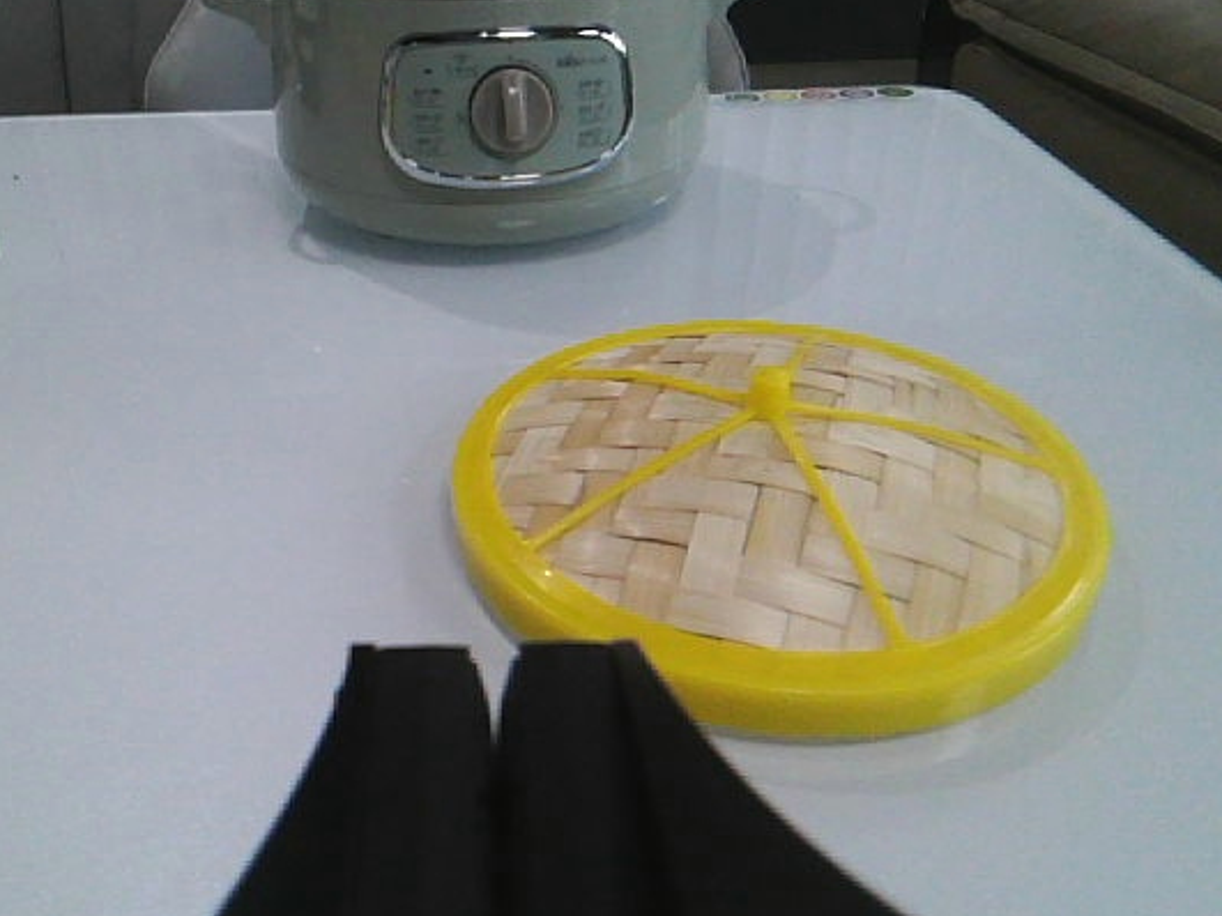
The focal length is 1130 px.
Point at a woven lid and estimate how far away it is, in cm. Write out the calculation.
Position in the image: (790, 518)
Opposite edges: (453, 497), (1106, 562)
Apparent span = √((1106 - 453)² + (562 - 497)²) = 656 px
Real span ≈ 20.5 cm
Depth = focal length × real span / apparent span = 1130 × 20.5 / 656 = 35.3 cm
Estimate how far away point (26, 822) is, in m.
0.301
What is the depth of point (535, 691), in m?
0.107
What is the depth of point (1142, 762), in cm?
30.9
